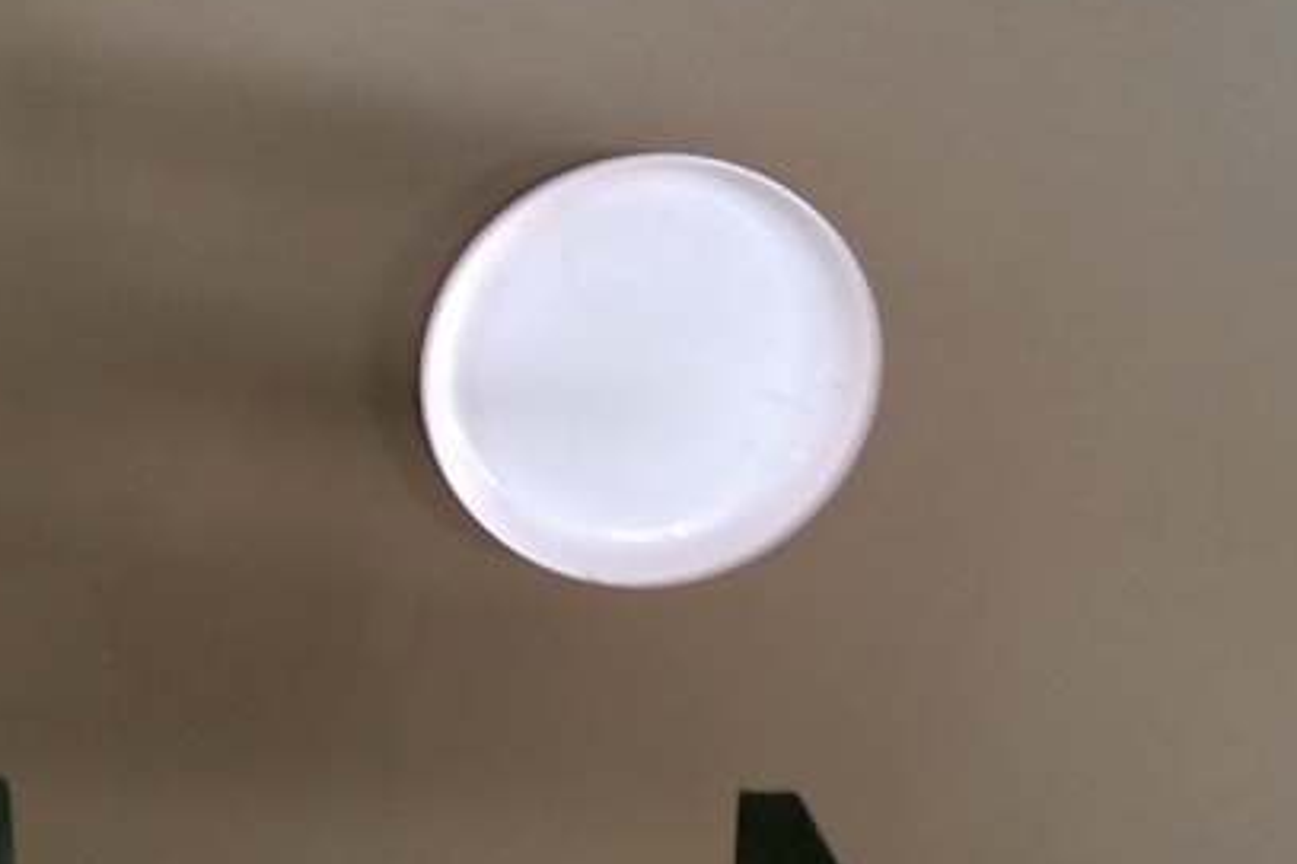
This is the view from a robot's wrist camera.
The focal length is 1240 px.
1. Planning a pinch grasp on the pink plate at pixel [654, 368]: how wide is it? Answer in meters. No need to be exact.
0.19 m
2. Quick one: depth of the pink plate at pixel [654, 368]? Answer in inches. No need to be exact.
20 in
